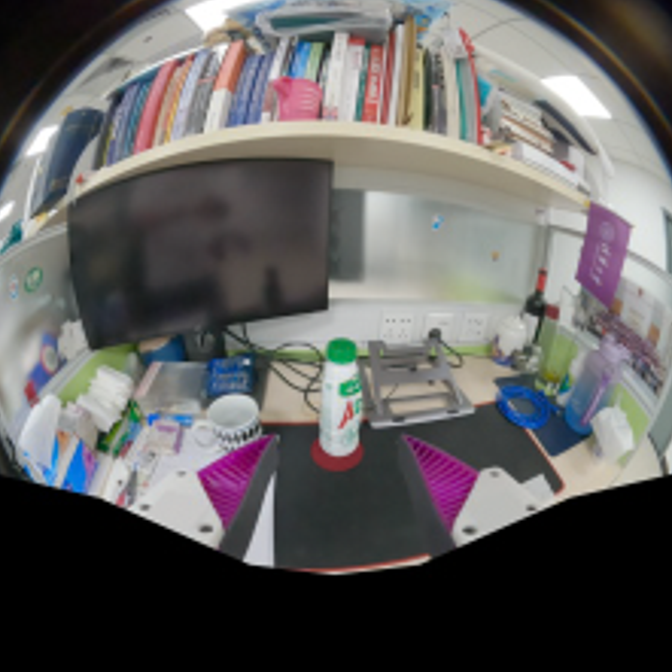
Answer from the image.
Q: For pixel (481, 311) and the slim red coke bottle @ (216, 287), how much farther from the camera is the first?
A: Not in frame.
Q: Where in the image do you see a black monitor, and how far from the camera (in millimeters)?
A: (202, 247), 412 millimetres
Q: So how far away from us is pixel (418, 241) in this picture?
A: 582 millimetres.
